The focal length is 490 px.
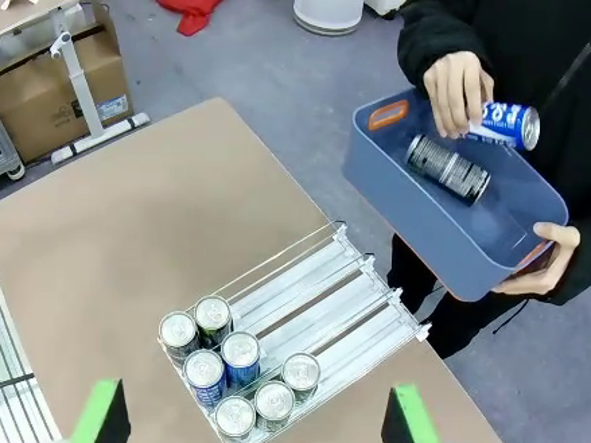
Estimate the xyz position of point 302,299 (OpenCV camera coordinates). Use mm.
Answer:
(12, 131, 806)

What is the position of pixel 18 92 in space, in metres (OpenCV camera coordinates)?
(-1.154, -0.572, 1.764)

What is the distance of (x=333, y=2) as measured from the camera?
7.849ft

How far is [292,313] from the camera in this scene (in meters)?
0.793

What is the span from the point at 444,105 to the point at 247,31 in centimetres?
225.5

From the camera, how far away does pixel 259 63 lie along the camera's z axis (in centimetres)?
244.2

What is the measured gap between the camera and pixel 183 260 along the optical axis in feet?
2.737

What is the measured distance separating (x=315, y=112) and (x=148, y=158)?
57.11 inches

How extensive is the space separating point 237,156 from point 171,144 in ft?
0.469

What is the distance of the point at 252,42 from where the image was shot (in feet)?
8.328

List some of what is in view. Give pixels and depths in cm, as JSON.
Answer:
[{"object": "dark can", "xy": [447, 170], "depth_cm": 66.2}]

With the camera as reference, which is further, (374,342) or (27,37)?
(27,37)

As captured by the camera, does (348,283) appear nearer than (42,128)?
Yes

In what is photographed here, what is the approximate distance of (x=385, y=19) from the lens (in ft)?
9.112

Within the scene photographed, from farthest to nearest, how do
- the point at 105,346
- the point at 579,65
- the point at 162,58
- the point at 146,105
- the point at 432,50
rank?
1. the point at 162,58
2. the point at 146,105
3. the point at 105,346
4. the point at 432,50
5. the point at 579,65

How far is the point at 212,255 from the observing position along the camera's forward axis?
0.845 metres

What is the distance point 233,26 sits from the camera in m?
2.605

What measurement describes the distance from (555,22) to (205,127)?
0.715 m
